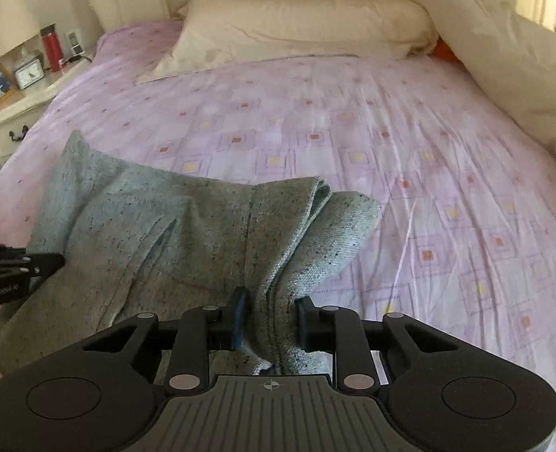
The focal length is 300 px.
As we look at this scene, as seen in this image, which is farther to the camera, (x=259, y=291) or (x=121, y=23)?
(x=121, y=23)

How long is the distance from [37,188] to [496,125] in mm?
640

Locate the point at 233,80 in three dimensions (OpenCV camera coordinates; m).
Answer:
(-0.066, -0.219, 0.405)

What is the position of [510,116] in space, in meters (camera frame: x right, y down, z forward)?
(0.372, -0.176, 0.339)

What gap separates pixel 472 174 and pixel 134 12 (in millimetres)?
1022

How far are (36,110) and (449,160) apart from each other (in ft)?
3.261

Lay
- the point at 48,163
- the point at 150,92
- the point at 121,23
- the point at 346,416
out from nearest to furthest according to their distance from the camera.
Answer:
1. the point at 346,416
2. the point at 48,163
3. the point at 150,92
4. the point at 121,23

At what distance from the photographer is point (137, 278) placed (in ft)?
0.556

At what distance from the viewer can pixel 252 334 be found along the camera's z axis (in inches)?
4.82

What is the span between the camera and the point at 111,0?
0.636 metres

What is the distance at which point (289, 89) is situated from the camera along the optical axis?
0.373 metres

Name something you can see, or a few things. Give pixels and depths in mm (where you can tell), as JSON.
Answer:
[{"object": "sheet", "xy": [413, 141], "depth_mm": 293}, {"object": "soft cream cloth pillow", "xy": [305, 22], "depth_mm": 458}, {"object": "pants", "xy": [179, 224]}, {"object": "bed", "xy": [353, 101], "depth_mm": 347}]

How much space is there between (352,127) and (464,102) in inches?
8.99

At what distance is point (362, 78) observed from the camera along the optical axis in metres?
0.397

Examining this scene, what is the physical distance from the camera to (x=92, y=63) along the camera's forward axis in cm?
60.5

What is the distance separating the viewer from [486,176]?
0.260 meters

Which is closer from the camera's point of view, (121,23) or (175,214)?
(175,214)

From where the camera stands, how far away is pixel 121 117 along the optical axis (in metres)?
0.365
